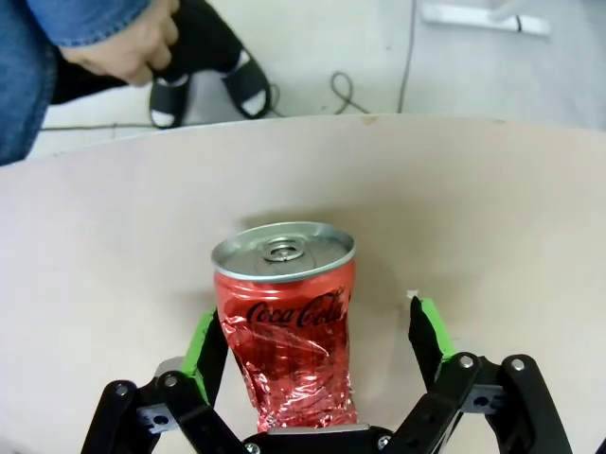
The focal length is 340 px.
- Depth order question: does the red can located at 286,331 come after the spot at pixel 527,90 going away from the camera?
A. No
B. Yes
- A
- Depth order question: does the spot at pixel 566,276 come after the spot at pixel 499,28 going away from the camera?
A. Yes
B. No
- B
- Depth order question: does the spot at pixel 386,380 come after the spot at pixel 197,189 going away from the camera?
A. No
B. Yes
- B
